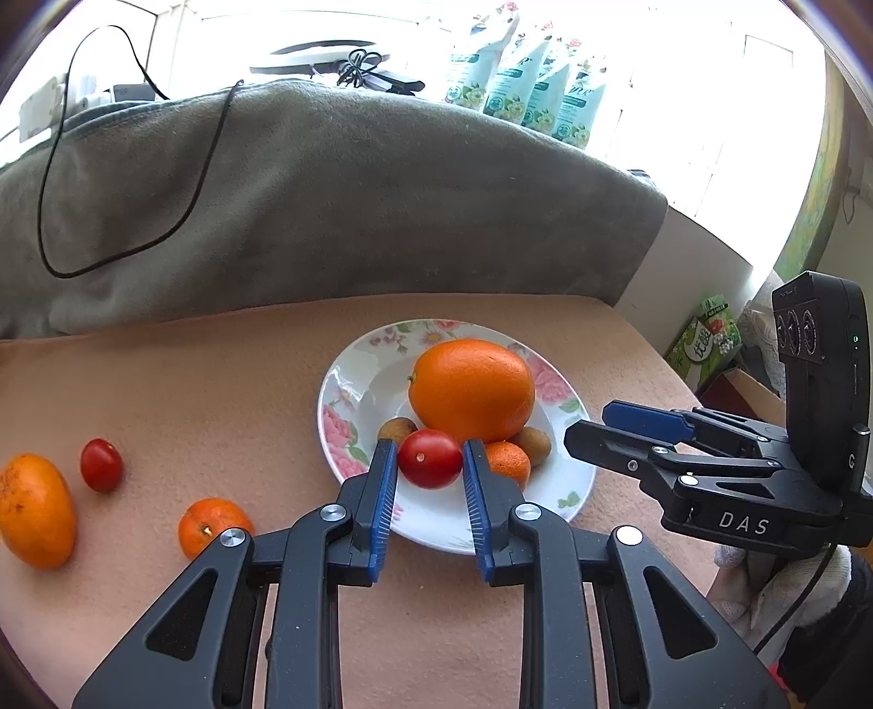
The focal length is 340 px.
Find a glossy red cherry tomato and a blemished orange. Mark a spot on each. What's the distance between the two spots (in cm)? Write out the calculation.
Glossy red cherry tomato: pixel (429, 456), depth ≈ 11.2 cm
Blemished orange: pixel (468, 387), depth ≈ 17.6 cm
Gap in the image plane ≈ 2.8 cm
Depth gap = 17.6 − 11.2 = 6.4 cm
Total distance = √(gap in the image plane² + depth gap²) = √(2.8² + 6.4²) = 7.0 cm
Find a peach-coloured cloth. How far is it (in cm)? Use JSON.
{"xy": [207, 404], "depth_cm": 19.0}
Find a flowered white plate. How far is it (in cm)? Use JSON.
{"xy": [362, 392], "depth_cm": 20.9}
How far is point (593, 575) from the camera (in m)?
0.062
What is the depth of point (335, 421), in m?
0.179
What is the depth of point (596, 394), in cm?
28.3
